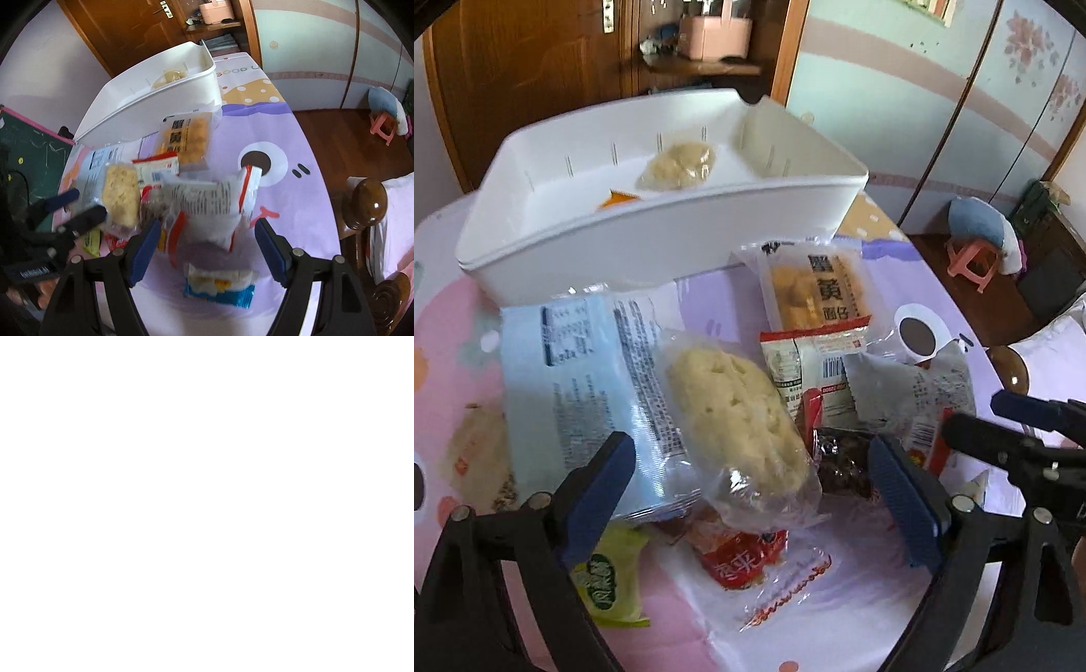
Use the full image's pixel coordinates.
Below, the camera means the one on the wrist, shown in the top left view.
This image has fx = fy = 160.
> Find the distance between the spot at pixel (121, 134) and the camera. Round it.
Maybe 0.26 m.
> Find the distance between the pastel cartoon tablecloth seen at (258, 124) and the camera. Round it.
Maybe 0.22 m.
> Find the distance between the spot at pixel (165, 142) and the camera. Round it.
Maybe 0.20 m.
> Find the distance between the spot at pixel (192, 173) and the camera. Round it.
Maybe 0.20 m.
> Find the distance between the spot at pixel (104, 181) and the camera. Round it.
Maybe 0.21 m.
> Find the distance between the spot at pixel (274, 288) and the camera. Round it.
Maybe 0.13 m.
